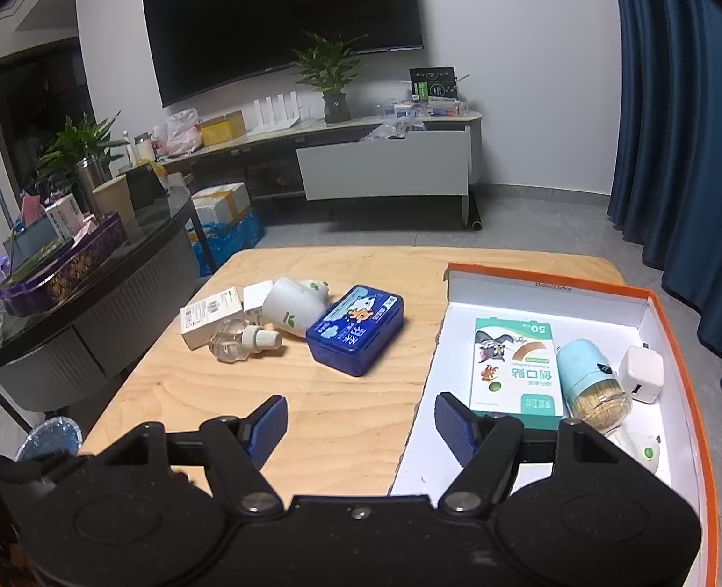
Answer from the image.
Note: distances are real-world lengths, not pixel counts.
The Euclidean distance from the point at (542, 420) to the point at (111, 232) measures 66.1 centimeters.
Along the camera's viewing axis, the point at (614, 101) is 107.3 centimeters out.
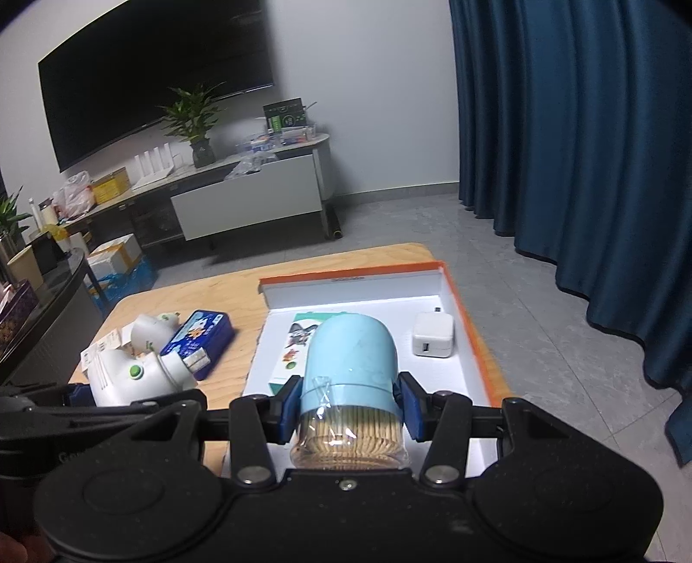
The Euclidean distance from the point at (195, 414) to the point at (450, 137) measures 176.1 centimeters.
Along the camera's viewing axis, the point at (195, 414) is 8.0 centimeters out.
